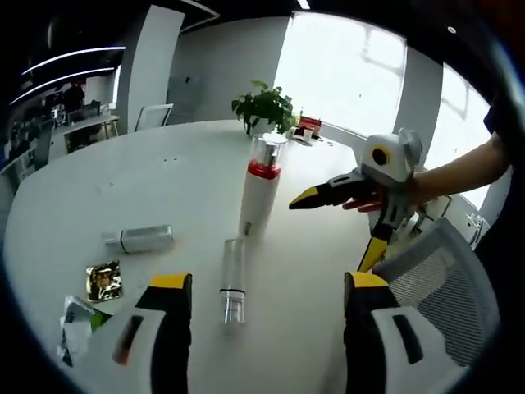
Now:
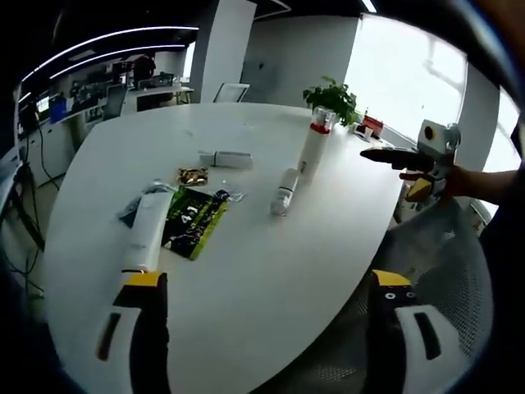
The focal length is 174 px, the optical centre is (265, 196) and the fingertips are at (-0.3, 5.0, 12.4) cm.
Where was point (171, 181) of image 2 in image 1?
[84, 295]
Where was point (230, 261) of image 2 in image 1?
out of view
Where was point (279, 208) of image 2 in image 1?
[233, 328]
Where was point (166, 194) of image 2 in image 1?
[83, 324]
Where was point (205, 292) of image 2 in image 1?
out of view
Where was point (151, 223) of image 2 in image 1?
out of view
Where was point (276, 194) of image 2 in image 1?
[222, 303]
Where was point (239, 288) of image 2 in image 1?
out of view
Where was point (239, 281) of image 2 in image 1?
out of view
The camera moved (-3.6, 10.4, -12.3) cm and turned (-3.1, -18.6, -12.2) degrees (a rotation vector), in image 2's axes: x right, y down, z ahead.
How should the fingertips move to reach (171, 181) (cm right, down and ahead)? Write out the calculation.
In image 1: (84, 295)
Lens distortion: too large to triangulate
Estimated depth ≈ 30.2 cm
Right of the camera ≈ -18.3 cm
Down from the camera ≈ -2.9 cm
Offset = (right, down, depth) − fingertips = (-18.3, -2.9, 30.2) − (-0.3, 5.0, 12.4) = (-18.0, -7.9, 17.8) cm
Between the fingers? no
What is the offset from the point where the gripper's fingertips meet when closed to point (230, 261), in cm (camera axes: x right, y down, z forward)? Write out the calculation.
In image 1: out of view, so can't triangulate
Estimated depth ≈ 20.6 cm
Right of the camera ≈ -4.5 cm
Down from the camera ≈ 8.2 cm
Offset = (right, down, depth) − fingertips = (-4.5, 8.2, 20.6) − (-0.3, 5.0, 12.4) = (-4.2, 3.2, 8.2) cm
Between the fingers? no
